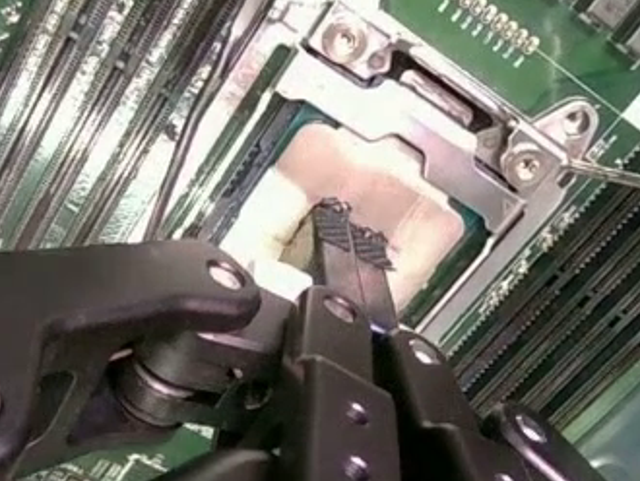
What's the camera's distance to pixel 555,163? Use meters. Round it. Tell me briefly.
0.17m.
What's the depth to pixel 371,103? Use meters. Round it. Tell me briefly.
Close to 0.16m.
From this vantage point, how far off is pixel 320,315? Use meters. Round it. Tell me briefly.
Maybe 0.12m.
Work out how far pixel 406,156 is from the camera's viewpoint. Use meters. Round it. Tell me briefly.
Looks like 0.16m.
Report the depth value at pixel 470,286. Use meters. Round it. Answer in a sentence.
That's 0.18m.
If I'm looking through this camera, how far away is pixel 485,70? Use meters. Round it. Tell me briefly.
Looks like 0.16m.
how far away is pixel 320,315 from pixel 406,156
Use meters. Round it. Tell me briefly.
Just about 0.06m.
Where along the depth axis is pixel 359,278, counting from the camera? Use meters. Round it. Tell me briefly.
Around 0.14m.
